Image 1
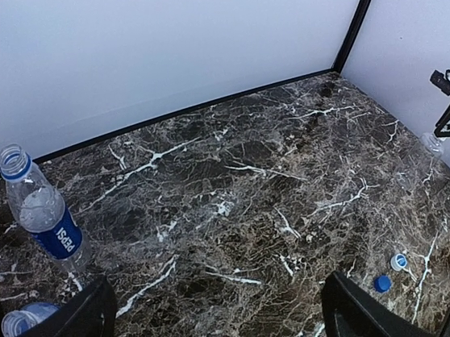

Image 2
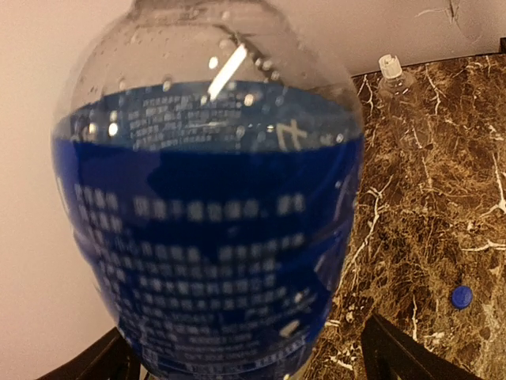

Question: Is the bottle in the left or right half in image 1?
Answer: left

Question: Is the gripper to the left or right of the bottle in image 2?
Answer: left

